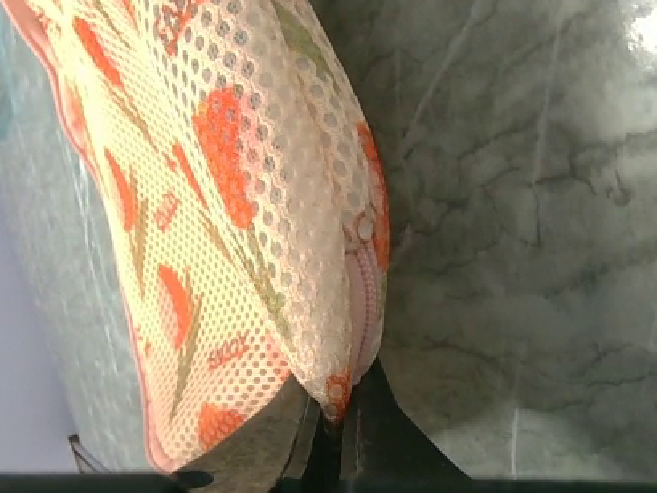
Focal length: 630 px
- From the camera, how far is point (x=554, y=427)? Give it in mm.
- 130mm
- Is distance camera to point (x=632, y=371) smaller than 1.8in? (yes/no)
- no
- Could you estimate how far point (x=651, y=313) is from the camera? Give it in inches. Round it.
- 4in
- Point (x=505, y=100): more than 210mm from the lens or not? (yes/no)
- no
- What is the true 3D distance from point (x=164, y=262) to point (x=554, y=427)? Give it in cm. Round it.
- 13cm
